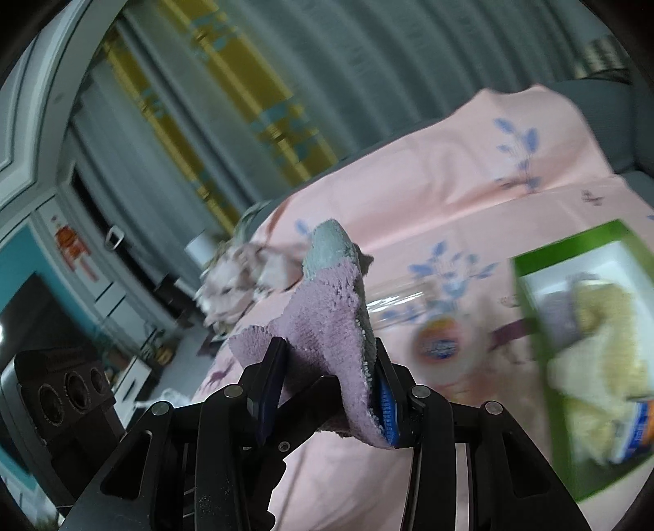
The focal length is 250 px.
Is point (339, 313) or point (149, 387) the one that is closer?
point (339, 313)

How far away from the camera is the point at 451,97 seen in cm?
68.5

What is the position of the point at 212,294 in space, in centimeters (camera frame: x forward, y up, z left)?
(70.8, -4.5, 34.1)

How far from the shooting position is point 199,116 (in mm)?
879

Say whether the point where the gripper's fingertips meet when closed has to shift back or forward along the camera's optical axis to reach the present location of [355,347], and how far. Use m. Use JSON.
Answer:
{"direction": "back", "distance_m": 0.036}

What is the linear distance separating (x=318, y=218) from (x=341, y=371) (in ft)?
1.946

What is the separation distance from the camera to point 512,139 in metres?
0.360

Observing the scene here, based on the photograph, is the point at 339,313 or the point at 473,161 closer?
the point at 339,313

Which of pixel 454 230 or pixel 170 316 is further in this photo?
pixel 170 316

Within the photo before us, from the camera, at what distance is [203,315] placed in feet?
4.597

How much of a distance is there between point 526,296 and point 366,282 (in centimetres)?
33.9

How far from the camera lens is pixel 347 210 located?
2.015 feet

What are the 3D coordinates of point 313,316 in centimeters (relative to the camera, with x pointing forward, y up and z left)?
(10.6, -1.6, 0.5)

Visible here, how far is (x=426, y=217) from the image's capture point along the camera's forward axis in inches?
21.54

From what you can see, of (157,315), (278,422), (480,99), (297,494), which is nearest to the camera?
(278,422)

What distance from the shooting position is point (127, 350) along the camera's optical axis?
1678mm

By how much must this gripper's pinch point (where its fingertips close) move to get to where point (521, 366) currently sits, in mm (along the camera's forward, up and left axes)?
(74, -60, -215)

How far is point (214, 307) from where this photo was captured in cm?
68.3

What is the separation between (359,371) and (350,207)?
0.562 metres

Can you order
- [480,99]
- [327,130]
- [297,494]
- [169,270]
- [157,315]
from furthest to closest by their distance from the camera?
1. [157,315]
2. [169,270]
3. [327,130]
4. [480,99]
5. [297,494]

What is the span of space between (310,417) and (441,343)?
0.143 meters

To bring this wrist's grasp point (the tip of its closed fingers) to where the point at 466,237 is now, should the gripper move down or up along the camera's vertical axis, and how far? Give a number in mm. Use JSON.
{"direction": "up", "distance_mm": 114}

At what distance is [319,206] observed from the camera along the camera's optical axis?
64.8cm

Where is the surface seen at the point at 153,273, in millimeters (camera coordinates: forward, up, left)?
(1529, 42, 1246)

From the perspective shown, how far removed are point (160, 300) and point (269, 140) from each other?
2.042 metres

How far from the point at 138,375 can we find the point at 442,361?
7.530 feet

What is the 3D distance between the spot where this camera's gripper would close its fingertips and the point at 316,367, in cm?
2.4
